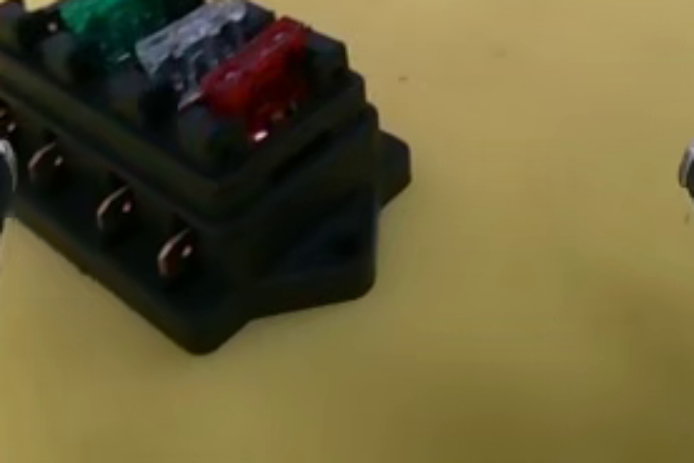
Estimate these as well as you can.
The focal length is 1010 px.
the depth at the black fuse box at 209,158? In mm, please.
141 mm
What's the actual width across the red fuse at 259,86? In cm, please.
1.2 cm
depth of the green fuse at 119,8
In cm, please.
16.3 cm
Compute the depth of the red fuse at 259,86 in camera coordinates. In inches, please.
5.7 in
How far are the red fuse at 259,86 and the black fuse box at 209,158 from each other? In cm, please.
1.3 cm
